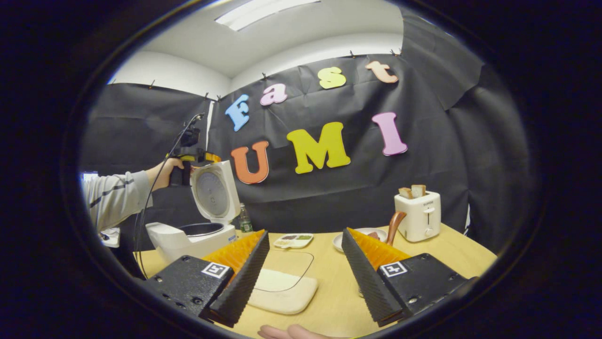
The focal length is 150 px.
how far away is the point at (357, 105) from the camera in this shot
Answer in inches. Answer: 32.5 in.
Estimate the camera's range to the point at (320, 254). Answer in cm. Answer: 46.1 cm.
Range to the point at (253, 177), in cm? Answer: 101.0 cm.
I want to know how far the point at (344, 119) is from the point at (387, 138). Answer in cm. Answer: 29.0 cm.
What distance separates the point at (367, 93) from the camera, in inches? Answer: 31.6 in.
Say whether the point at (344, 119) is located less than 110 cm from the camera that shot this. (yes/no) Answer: Yes.
